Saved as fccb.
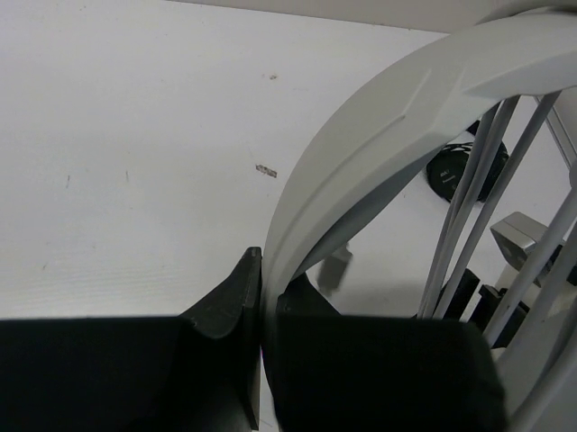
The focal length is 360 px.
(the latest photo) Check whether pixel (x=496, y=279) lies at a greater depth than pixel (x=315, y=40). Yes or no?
No
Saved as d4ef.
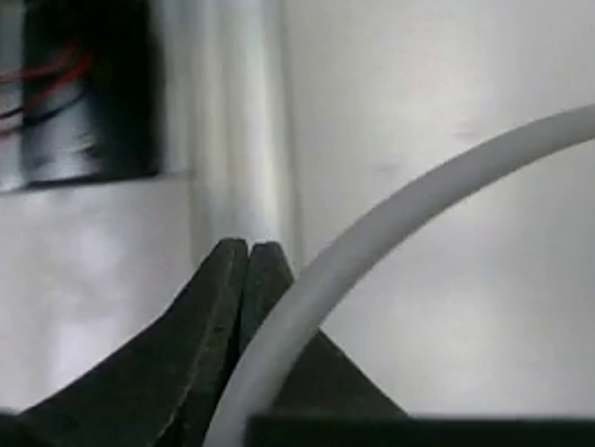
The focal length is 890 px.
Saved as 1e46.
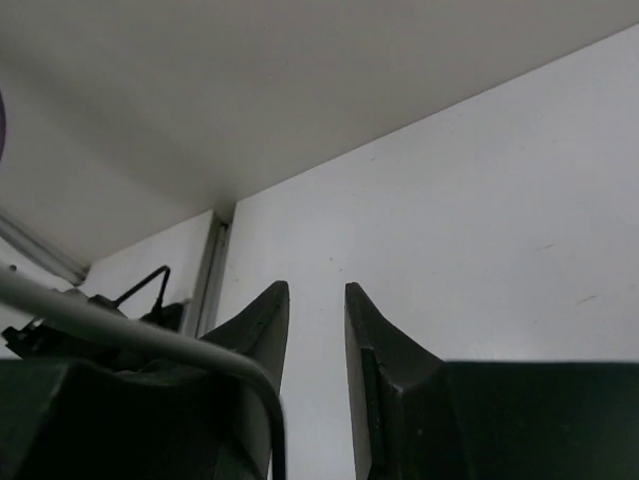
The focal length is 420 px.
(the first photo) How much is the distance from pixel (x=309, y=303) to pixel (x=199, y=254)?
It's about 342 millimeters.
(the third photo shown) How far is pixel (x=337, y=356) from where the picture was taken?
Pixel (x=337, y=356) sits about 400 millimeters away.
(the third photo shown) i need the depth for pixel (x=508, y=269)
Maybe 378 millimeters.
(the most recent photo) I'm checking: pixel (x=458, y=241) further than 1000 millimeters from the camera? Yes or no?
No
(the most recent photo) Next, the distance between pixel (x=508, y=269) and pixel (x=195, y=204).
Somewhere around 506 millimeters.
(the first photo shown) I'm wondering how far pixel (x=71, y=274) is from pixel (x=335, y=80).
About 463 millimeters apart.
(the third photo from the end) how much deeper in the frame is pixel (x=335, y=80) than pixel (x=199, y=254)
Depth difference is 158 millimeters.
